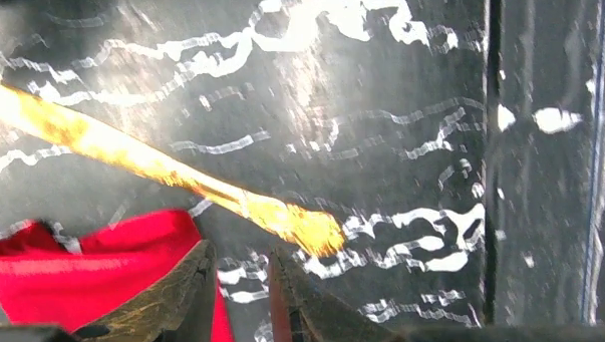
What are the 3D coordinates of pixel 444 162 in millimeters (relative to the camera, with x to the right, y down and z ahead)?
(84, -4, 272)

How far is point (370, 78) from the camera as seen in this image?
25.4cm

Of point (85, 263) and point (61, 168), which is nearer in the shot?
point (85, 263)

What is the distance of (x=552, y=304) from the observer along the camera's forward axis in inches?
12.18

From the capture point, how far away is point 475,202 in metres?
0.281

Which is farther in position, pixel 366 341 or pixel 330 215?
pixel 330 215

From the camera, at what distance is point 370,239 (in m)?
0.269

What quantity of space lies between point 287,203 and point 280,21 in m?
0.100

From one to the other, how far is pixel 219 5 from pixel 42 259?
15.6 cm

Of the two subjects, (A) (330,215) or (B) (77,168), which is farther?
(A) (330,215)

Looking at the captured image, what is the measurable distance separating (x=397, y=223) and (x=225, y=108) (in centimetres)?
12.4

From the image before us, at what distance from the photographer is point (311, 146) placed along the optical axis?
0.252 metres

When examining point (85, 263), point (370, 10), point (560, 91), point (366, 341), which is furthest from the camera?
point (560, 91)

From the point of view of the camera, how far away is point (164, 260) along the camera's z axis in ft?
0.669

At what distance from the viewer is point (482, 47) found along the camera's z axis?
267mm

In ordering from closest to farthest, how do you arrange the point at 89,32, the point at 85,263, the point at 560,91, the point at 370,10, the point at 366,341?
the point at 366,341 → the point at 85,263 → the point at 89,32 → the point at 370,10 → the point at 560,91

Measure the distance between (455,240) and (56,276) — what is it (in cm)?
23.0

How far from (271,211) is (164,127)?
0.077m

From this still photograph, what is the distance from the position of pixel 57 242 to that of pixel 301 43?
17.4 cm

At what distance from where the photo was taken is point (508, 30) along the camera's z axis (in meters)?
0.272

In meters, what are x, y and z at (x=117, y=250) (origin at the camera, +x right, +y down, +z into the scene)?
(-0.102, 0.044, 0.228)

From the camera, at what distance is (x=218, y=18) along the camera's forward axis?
0.230 m

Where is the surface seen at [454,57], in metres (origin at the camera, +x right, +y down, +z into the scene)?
(0.085, -0.064, 0.263)
